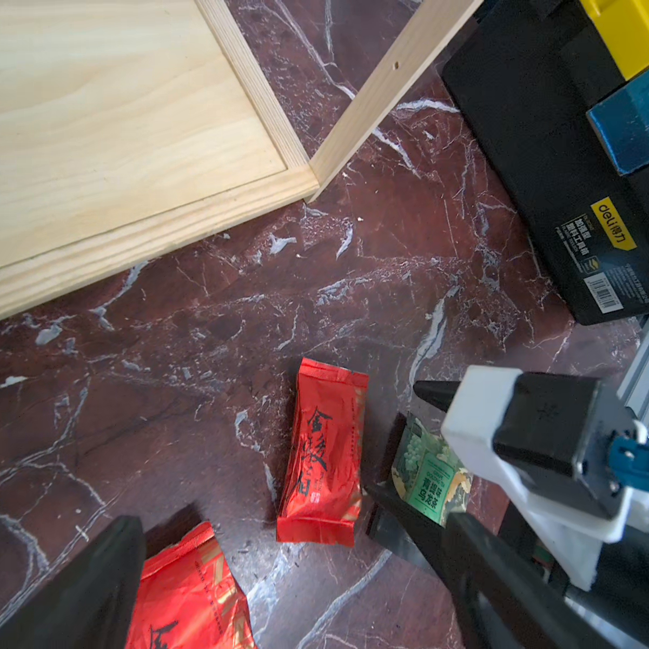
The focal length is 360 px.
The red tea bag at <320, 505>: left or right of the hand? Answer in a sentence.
Relative to my fingers, the red tea bag at <320, 505> is on my right.
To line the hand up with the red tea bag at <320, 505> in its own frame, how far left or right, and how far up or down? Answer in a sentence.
To line the gripper up with the red tea bag at <320, 505> in its own frame, it should move 1.7 cm to the right and 10.4 cm down.
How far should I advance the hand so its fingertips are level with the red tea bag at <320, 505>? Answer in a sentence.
The axial distance from the jaws to the red tea bag at <320, 505> is 8.8 cm.
